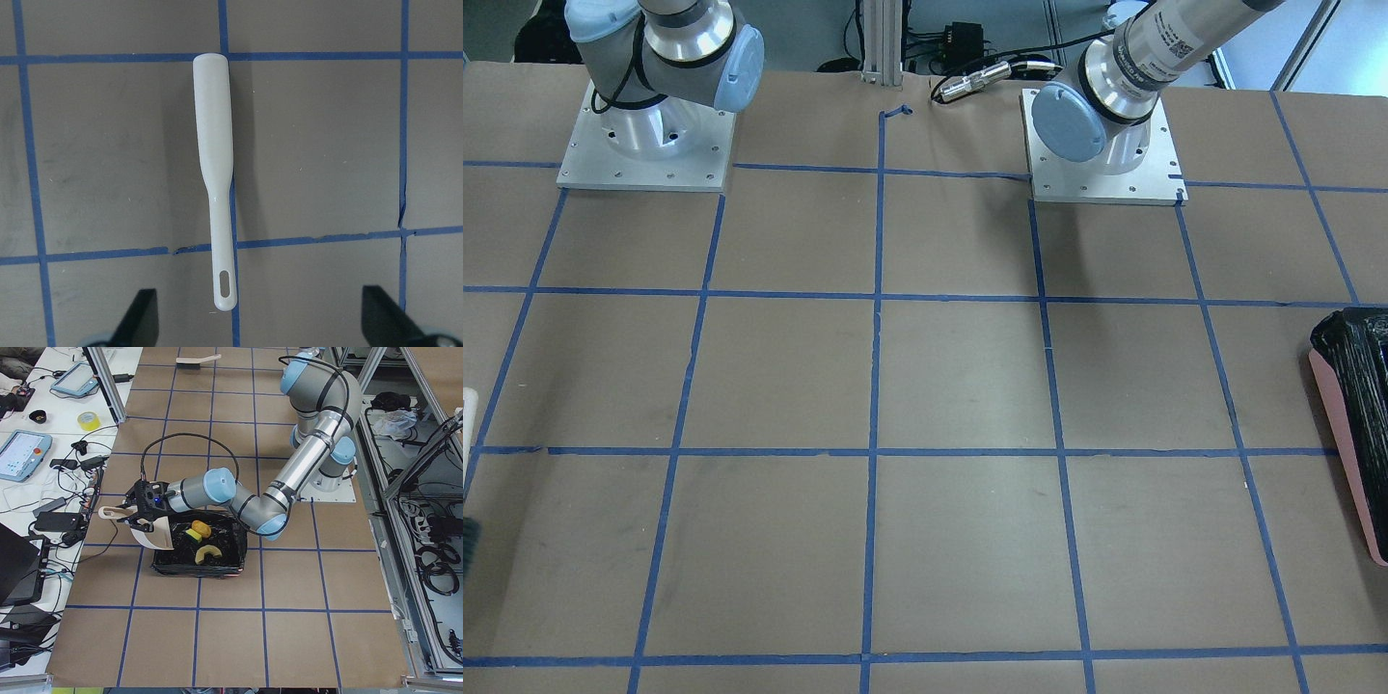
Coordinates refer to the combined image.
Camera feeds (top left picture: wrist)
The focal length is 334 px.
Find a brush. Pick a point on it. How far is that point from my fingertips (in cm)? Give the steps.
Where the fingertips would meet: pixel (258, 296), depth ~ 16.0 cm
Brush: pixel (217, 180), depth ~ 37.1 cm
Ahead = object depth - fingertip depth = 37.1 - 16.0 = 21.1 cm
Right of the fingertips ~ -3.1 cm
Down from the fingertips ~ -5.0 cm
Straight-line distance = sqrt(ahead**2 + right**2 + down**2) = sqrt(21.1**2 + (-3.1)**2 + (-5.0)**2) = 21.9 cm
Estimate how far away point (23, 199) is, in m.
0.406
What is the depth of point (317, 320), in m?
0.463
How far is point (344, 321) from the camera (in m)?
0.468
